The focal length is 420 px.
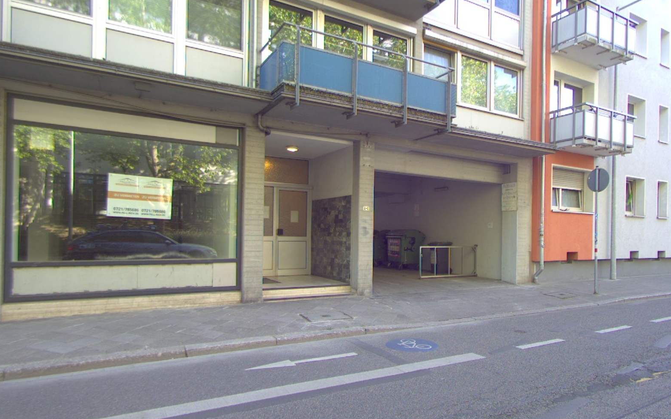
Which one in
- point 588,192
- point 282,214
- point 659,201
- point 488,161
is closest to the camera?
point 282,214

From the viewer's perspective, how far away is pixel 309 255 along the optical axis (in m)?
11.6

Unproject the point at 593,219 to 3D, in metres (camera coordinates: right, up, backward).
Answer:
(8.45, -0.31, -13.38)

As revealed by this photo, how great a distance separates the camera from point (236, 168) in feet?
27.2

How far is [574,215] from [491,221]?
2.71 m

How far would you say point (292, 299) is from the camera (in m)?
8.52

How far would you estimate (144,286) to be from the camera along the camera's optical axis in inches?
294

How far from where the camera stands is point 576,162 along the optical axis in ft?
42.6

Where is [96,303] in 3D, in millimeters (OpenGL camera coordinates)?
(-3968, -1513, -7153)

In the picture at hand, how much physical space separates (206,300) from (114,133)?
3.22 meters

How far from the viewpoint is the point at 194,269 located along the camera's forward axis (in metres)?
7.93

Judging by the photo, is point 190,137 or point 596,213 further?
point 596,213

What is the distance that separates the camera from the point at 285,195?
37.0ft

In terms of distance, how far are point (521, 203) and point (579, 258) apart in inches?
130

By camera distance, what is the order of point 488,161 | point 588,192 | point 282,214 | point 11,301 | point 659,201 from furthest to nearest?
point 659,201 > point 588,192 > point 488,161 > point 282,214 > point 11,301

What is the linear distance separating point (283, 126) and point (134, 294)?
161 inches

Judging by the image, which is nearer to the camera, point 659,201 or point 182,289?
point 182,289

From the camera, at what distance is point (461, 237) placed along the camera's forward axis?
13871mm

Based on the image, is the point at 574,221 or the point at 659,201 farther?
the point at 659,201

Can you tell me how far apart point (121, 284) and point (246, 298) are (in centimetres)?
215

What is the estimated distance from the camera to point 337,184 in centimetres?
1018

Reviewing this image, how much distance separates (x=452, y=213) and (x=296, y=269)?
6.05 m

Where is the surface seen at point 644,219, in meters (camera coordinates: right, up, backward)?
(11.29, -0.36, -14.83)
